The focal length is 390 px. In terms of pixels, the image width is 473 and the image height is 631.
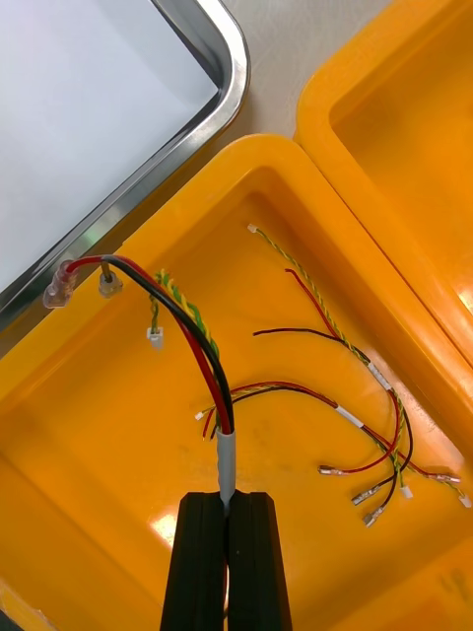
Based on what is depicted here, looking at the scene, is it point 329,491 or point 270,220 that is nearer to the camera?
point 270,220

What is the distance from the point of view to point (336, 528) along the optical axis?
0.963 ft

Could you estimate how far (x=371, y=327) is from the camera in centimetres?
25.7

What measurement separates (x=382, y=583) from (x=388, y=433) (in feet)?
0.428

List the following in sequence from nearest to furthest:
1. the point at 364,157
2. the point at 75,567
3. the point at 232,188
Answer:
1. the point at 232,188
2. the point at 364,157
3. the point at 75,567

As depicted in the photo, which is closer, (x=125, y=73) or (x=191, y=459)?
(x=125, y=73)

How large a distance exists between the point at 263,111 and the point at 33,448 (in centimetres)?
28.3

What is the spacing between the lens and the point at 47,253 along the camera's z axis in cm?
25.5

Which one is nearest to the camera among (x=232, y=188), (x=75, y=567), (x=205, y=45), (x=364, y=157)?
(x=232, y=188)

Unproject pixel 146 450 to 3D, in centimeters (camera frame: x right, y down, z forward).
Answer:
(-6.0, 9.9, 28.4)

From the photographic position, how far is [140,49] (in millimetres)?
227

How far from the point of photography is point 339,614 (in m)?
0.311

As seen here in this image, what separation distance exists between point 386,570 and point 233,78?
36.0cm

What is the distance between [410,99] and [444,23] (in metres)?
0.041

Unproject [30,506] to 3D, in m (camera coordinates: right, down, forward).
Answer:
(-0.145, 0.140, 0.281)

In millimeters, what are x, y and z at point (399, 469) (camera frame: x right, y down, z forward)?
(124, 111, 278)

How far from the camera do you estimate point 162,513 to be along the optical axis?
0.967 ft

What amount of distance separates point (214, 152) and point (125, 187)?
5.9 centimetres

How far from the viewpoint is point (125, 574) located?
306 millimetres

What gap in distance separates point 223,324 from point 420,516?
0.685 feet

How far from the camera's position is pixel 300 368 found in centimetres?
26.7

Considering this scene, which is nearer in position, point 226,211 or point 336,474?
point 226,211

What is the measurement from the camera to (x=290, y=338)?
0.263m
